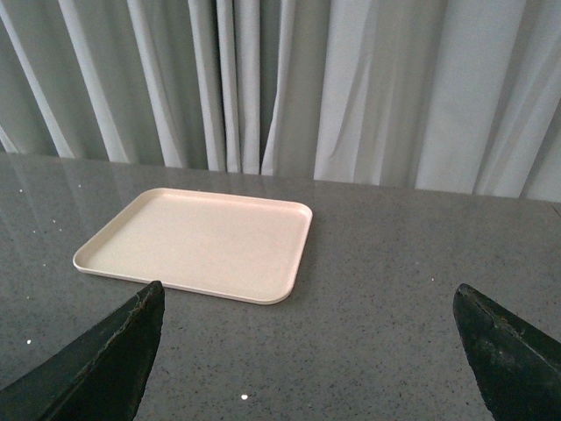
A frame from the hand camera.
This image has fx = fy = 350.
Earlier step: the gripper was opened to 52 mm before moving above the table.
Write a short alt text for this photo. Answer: A shallow pale peach tray lies on a dark speckled surface in front of a white curtain, with black gripper fingers at the lower edges.
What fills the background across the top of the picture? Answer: A white curtain
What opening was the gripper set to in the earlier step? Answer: 52 mm
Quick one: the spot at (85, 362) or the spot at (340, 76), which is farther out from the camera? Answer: It would be the spot at (340, 76).
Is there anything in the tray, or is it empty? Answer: It is empty.
